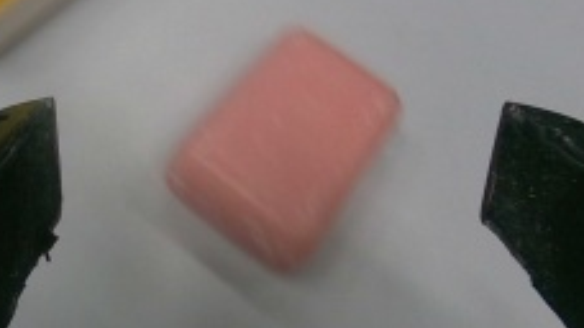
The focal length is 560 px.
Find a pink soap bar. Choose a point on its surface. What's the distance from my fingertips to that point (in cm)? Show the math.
Where the fingertips would meet: pixel (260, 139), depth ≈ 11.2 cm
Pink soap bar: pixel (272, 160), depth ≈ 17.3 cm
Forward = object depth - fingertip depth = 17.3 - 11.2 = 6.1 cm
Right of the fingertips ≈ 0.9 cm
Down from the fingertips ≈ 1.0 cm
Straight-line distance = sqrt(forward^2 + right^2 + down^2) = sqrt(6.1^2 + 0.9^2 + 1.0^2) = 6.2 cm
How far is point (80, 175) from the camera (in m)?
0.19
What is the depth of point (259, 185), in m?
0.17
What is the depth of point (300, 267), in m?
0.19
